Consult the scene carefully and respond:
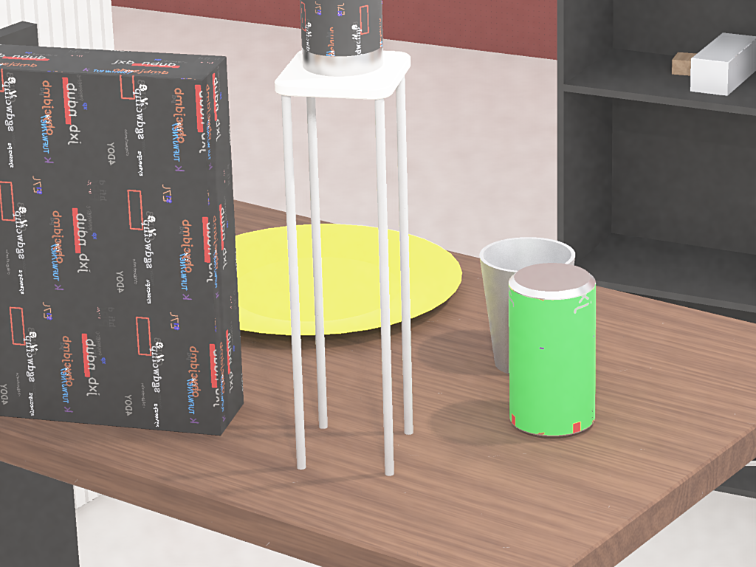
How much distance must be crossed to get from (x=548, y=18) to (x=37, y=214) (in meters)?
3.409

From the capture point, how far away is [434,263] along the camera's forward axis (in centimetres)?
231.2

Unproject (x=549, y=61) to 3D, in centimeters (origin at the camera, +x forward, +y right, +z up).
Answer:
(533.0, 34.9, 45.1)

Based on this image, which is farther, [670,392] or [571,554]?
[670,392]

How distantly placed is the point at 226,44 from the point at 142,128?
3578mm

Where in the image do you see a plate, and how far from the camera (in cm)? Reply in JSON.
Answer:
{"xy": [339, 278], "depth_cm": 230.9}

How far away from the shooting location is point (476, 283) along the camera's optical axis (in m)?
2.302

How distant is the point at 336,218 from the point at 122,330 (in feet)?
8.293

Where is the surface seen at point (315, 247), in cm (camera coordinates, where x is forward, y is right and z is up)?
(197.7, -4.7, 2.7)

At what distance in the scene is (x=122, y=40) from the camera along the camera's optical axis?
554.7cm

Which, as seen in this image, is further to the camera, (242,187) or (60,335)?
(242,187)

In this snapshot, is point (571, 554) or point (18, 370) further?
point (18, 370)

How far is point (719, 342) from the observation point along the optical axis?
7.115ft

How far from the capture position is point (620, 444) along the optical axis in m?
1.995

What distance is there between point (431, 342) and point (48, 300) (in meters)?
0.343

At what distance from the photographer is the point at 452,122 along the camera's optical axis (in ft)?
16.381

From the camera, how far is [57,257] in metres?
2.003

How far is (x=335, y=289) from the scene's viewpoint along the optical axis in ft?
7.497
